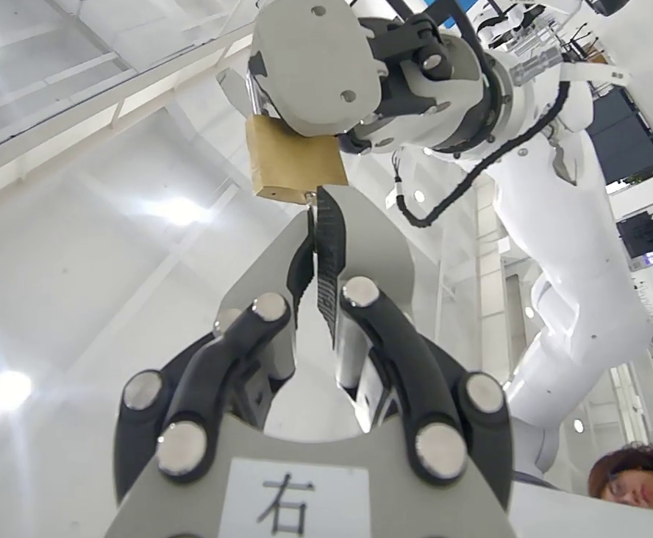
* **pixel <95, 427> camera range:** 250 centimeters
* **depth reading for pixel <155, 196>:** 312 centimeters
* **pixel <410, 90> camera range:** 21 centimeters
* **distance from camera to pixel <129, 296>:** 283 centimeters
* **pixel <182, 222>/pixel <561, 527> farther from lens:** Pixel <182, 222>
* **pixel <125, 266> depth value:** 284 centimeters
